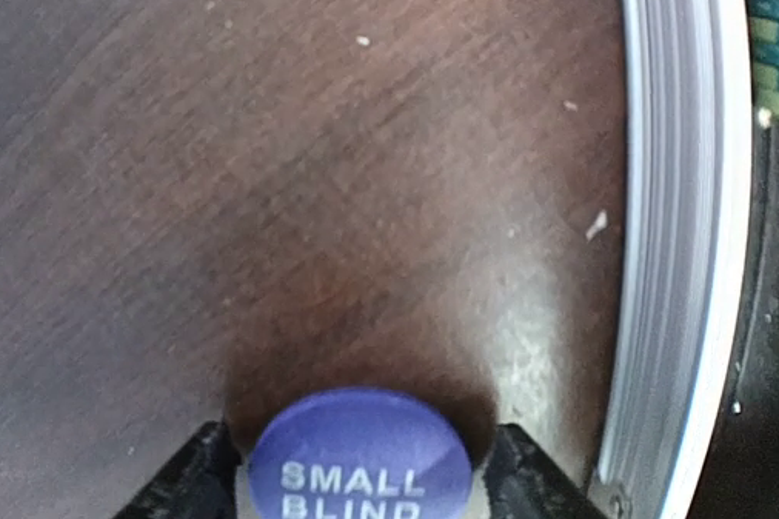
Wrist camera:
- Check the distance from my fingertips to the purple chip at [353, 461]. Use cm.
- 0.6 cm in a straight line.
